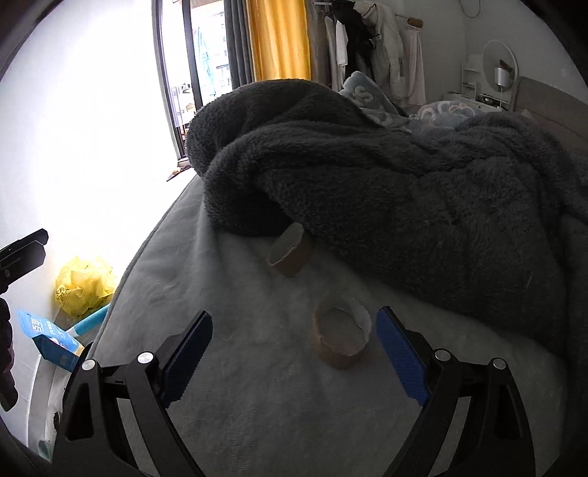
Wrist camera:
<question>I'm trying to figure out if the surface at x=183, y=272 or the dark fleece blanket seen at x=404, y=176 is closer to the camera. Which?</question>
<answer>The dark fleece blanket seen at x=404, y=176, it seems.</answer>
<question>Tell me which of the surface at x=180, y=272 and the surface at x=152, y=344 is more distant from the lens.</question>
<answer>The farther one is the surface at x=180, y=272.</answer>
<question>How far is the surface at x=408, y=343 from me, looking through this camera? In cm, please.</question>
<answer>It's 7.7 centimeters away.</answer>
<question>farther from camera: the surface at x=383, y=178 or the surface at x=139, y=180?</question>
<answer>The surface at x=139, y=180 is the farther one.</answer>
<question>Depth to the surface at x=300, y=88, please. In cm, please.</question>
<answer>Roughly 23.9 centimeters from the viewpoint.</answer>
